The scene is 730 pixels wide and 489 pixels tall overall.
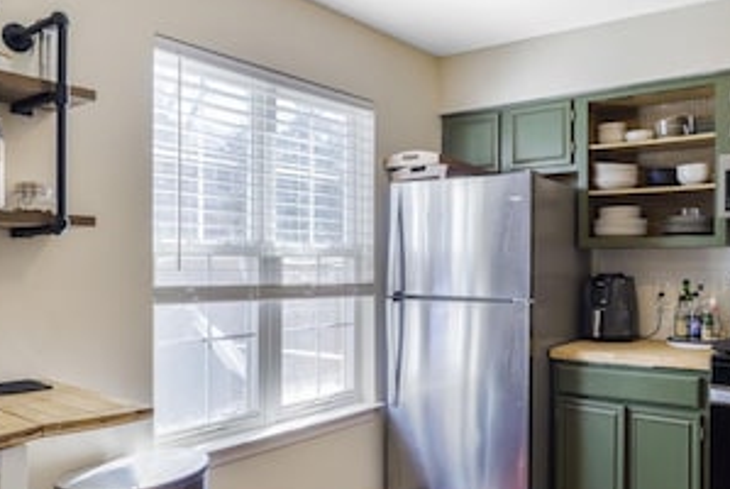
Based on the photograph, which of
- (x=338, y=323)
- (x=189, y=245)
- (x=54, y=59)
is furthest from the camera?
(x=338, y=323)

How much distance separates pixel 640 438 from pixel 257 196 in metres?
2.01

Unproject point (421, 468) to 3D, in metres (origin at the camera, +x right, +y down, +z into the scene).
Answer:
(0.30, 1.14, 3.34)

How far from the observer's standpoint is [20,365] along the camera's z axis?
2162mm

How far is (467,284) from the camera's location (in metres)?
3.18

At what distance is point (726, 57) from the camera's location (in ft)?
9.85

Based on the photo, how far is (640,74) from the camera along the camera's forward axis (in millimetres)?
3259

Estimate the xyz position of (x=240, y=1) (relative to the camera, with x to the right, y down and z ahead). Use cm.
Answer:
(-50, -101, 289)

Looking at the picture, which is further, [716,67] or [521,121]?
[521,121]

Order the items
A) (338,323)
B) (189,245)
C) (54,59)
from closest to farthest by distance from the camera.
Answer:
(54,59), (189,245), (338,323)

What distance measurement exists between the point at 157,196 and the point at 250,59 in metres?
0.74

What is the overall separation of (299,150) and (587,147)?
1493 millimetres

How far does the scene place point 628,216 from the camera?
3.31 metres

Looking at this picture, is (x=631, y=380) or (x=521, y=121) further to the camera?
(x=521, y=121)

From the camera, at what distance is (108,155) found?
2437mm

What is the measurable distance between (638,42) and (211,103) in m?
2.10

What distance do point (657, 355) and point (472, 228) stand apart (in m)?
1.03

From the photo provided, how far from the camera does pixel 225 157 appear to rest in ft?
9.35

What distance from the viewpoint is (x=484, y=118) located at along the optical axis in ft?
12.6

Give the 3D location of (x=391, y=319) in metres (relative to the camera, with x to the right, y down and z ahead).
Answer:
(0.16, 0.39, 3.43)

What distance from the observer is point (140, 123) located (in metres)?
2.53

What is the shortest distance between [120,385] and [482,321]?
62.3 inches

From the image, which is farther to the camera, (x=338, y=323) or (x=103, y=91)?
(x=338, y=323)
